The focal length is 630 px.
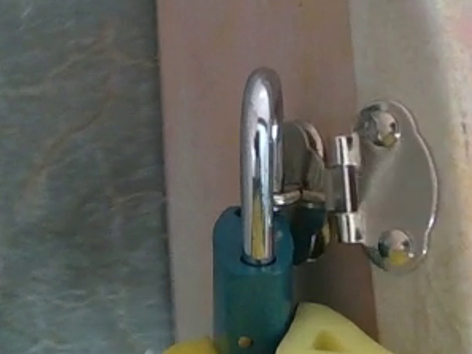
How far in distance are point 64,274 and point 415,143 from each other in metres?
0.084

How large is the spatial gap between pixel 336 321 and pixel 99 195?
73 millimetres

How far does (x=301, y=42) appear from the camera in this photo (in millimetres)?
105

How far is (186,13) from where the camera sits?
140 millimetres

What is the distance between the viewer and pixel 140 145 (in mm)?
149

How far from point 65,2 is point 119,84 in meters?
0.023

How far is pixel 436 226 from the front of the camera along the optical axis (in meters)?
0.087

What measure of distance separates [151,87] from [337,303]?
0.077m

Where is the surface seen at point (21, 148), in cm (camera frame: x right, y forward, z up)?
(-4.6, 13.5, 0.6)

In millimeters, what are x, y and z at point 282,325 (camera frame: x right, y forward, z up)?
(6, 84, -20)

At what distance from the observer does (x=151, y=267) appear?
0.149 metres

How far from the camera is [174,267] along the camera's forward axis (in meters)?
0.149

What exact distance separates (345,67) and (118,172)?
0.225 ft

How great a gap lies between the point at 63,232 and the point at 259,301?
0.228 ft

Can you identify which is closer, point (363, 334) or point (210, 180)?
point (363, 334)

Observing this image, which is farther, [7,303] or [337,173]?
[7,303]

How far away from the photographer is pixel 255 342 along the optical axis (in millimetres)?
83

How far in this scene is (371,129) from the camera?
91 millimetres

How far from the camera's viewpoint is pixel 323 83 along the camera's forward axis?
0.100 m

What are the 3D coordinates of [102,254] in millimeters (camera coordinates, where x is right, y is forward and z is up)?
(-30, 143, -17)

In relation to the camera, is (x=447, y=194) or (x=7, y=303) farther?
(x=7, y=303)
